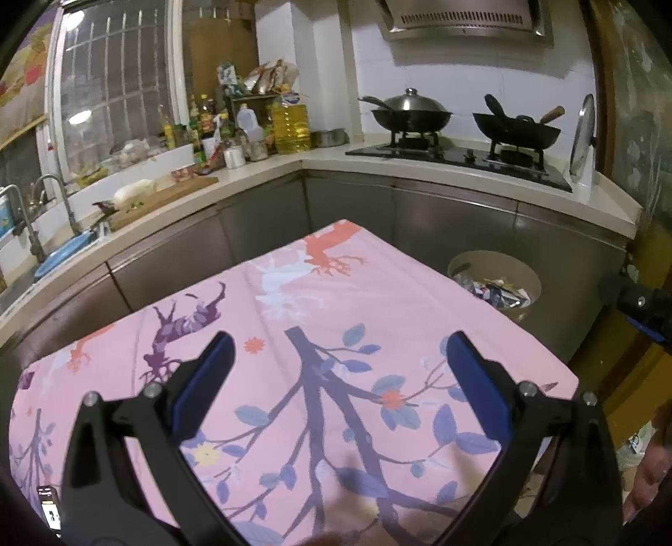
How far does the camera sit from pixel x=123, y=190? Tell me briefly.
68.4cm from the camera.

Which is farther from the spot the photo was taken from, pixel x=342, y=285 or pixel x=188, y=452? Tell me briefly.
Pixel x=342, y=285 sits farther back.

What is the distance between the camera and pixel x=414, y=436? Tell me briefly.
That's 22.6cm.

Would pixel x=373, y=321 be more than 20cm from the camera in this shot?
Yes

